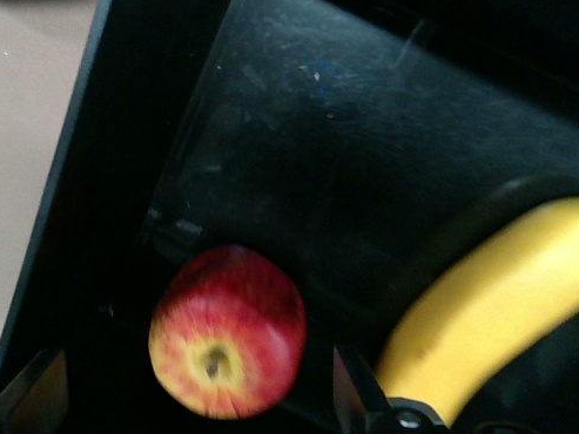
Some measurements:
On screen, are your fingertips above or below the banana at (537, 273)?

Below

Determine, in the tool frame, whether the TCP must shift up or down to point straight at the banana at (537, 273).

up

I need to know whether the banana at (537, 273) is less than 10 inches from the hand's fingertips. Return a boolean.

True

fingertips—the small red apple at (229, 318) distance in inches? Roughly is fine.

1

